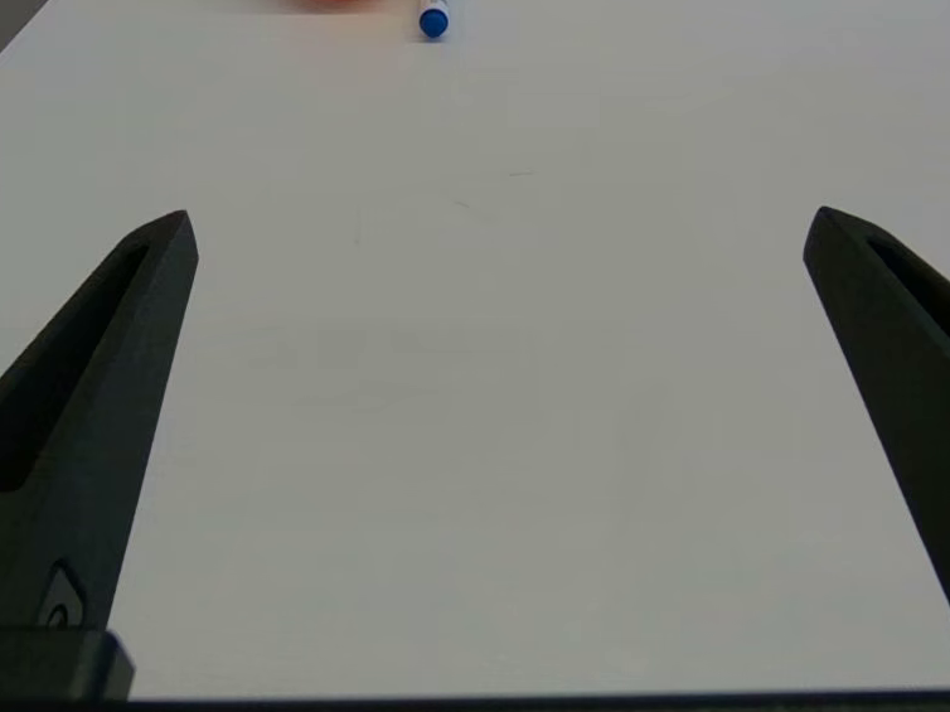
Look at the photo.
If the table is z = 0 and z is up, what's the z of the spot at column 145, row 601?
Approximately 0.0 cm

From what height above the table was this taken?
Approximately 20.0 cm

